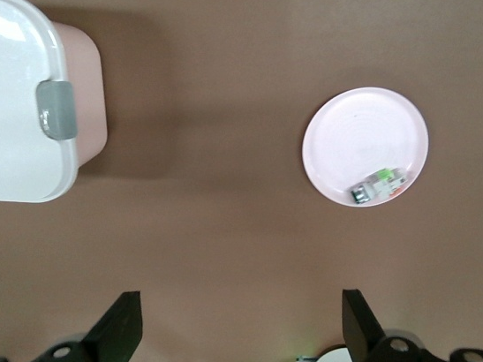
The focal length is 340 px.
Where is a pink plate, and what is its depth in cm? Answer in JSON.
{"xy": [365, 128], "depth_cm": 51.5}
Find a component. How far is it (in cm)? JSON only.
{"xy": [378, 185], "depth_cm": 51.0}
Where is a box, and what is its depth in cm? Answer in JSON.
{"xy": [16, 93], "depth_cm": 38.0}
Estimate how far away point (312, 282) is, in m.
0.612
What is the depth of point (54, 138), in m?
0.393
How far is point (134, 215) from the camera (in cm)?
59.4
